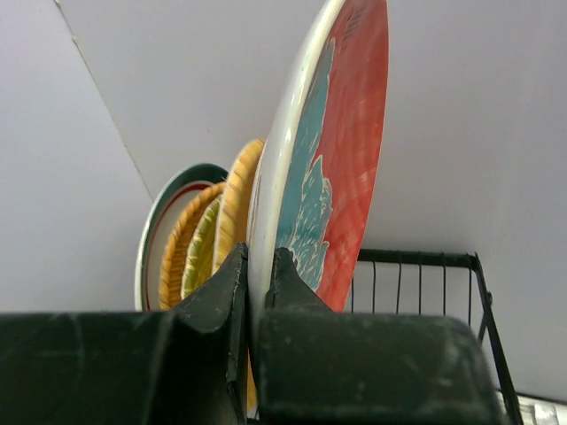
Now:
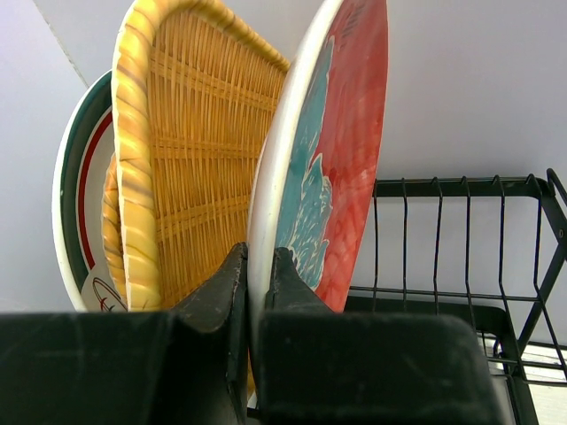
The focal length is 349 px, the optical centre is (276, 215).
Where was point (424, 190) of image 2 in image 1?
[389, 257]
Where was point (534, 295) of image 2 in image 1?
hidden
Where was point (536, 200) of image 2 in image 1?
[468, 271]
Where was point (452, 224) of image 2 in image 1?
[411, 285]
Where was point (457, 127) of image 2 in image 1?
[411, 216]
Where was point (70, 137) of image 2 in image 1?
[146, 228]
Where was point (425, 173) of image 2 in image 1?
[392, 246]
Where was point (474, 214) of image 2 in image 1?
[427, 279]
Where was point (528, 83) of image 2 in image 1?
[456, 192]
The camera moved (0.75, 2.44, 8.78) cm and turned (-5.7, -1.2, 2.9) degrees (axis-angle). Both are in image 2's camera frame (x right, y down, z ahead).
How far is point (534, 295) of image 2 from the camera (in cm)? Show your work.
Match in image 1: hidden, so can't triangulate
Depth by eye ≈ 34.6 cm
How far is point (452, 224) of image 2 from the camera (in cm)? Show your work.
Match in image 1: (411, 285)
Lens distortion: small
With the camera's turn undone = (411, 285) rotated by (5.7, 1.2, -2.9) degrees = (420, 243)
Disparity in x = 420 - 452 = -32 px
Pixels from centre = 420 - 276 = 144 px
Depth = (focal length · move right - pixels from centre · move ahead) / disparity = (349 · 0.75 - 144 · 8.78) / (-32) = (261.75 - 1264.32) / (-32) = -1002.57 / (-32) = 31.3 cm
